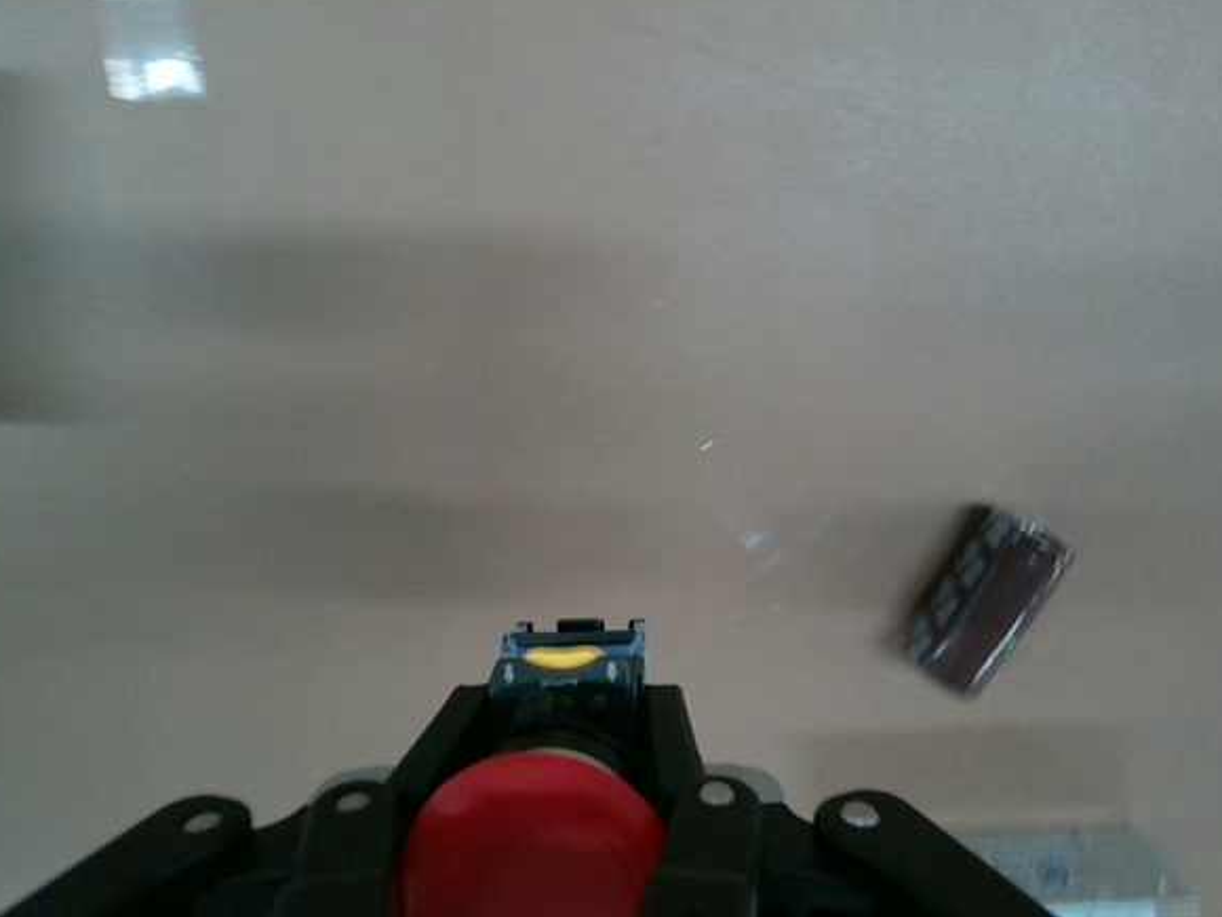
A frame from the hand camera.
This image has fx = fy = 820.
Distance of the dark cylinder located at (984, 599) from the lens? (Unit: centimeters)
About 27.3 centimeters.
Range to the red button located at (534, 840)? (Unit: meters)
0.108 meters from the camera.
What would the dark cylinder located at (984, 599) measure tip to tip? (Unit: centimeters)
I make the dark cylinder located at (984, 599) about 6.3 centimeters.
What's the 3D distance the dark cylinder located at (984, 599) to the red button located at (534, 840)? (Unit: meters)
Best guess: 0.213 meters.
